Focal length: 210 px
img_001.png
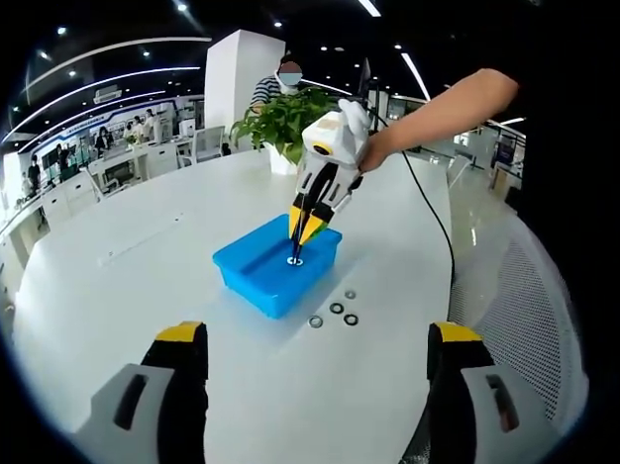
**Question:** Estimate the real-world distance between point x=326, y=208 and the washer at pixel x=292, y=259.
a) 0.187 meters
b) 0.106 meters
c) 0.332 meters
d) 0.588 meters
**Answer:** b)

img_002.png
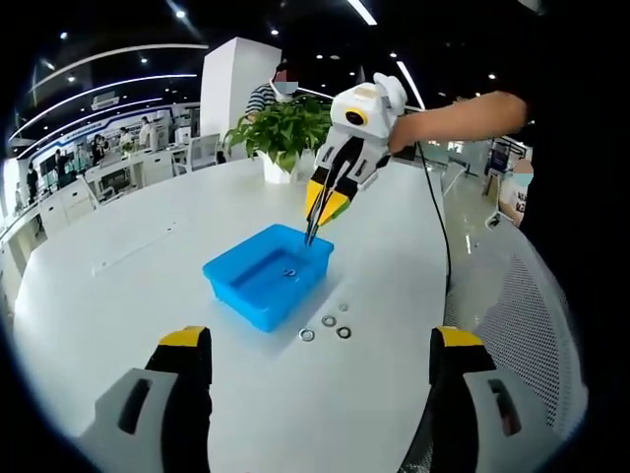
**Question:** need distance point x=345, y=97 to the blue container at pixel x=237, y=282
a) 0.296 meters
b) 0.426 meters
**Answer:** a)

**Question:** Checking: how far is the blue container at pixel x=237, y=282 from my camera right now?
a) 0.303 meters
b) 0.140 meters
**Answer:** a)

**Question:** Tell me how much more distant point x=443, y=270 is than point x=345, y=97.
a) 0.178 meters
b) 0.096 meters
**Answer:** a)

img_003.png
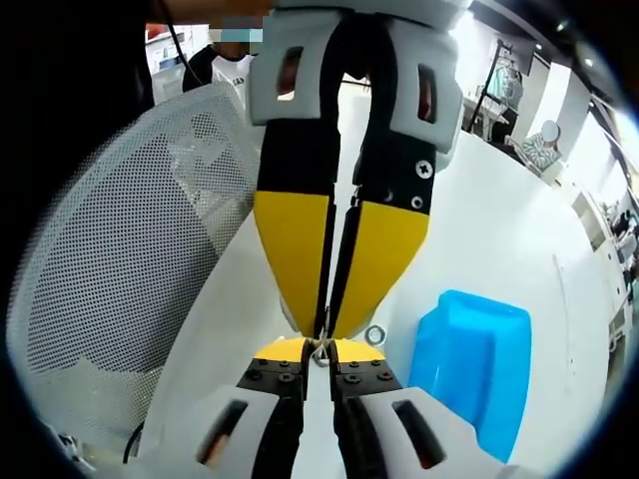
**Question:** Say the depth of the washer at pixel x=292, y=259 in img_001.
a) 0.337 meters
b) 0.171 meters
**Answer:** a)

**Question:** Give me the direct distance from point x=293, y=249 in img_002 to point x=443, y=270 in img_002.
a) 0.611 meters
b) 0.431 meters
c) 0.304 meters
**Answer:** c)

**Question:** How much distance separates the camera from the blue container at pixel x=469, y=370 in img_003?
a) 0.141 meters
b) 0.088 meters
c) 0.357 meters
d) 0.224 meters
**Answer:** a)

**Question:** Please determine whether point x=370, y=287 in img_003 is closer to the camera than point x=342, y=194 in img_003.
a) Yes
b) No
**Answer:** a)

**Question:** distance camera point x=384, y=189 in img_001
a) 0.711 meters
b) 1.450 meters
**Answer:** a)

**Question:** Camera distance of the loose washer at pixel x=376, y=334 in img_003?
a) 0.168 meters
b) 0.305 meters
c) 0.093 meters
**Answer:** a)

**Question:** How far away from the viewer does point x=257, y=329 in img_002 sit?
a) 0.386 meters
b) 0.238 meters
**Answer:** b)

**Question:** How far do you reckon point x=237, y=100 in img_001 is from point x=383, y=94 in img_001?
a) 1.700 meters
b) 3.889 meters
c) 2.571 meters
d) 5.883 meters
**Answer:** b)

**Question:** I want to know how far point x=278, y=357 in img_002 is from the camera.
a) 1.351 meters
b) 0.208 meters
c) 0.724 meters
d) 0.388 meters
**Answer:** b)

